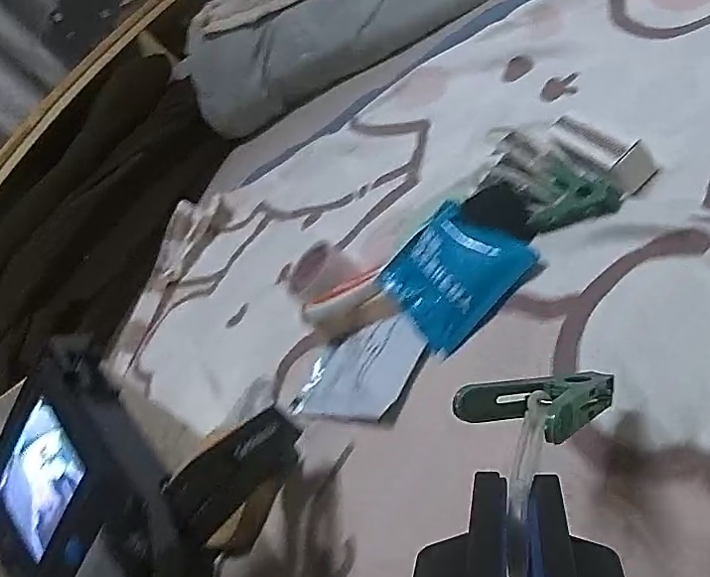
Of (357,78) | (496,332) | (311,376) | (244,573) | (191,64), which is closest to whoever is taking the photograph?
(496,332)

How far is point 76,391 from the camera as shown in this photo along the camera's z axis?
0.721 ft

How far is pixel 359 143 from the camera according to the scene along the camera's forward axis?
1.683 feet

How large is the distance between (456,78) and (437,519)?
1.121ft

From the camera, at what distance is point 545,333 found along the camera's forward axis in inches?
9.05

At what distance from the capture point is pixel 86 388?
0.23 m

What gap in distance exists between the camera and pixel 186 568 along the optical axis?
6.97 inches

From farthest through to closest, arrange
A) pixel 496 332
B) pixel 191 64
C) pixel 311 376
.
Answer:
1. pixel 191 64
2. pixel 311 376
3. pixel 496 332

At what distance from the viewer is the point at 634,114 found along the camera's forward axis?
27.9 cm

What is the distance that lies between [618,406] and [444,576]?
116mm

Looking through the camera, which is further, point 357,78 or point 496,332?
point 357,78

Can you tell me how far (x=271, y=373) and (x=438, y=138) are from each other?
0.658 ft

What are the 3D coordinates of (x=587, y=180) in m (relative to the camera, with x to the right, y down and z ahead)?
(0.100, -0.049, 0.252)

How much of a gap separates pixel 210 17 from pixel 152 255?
37.4 centimetres

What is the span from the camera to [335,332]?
13.92 inches

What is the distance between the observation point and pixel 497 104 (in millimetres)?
390

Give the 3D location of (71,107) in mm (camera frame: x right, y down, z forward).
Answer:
(-506, -310, 953)

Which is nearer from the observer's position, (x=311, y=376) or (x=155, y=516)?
(x=155, y=516)

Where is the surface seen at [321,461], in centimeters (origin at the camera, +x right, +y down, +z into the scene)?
(-1.9, 8.4, 29.5)

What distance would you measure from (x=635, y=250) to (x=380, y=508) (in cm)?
14.6

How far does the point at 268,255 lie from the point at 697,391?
0.44 meters

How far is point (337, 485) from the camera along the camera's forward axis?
0.27 metres

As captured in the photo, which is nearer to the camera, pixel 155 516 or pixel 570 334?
pixel 155 516
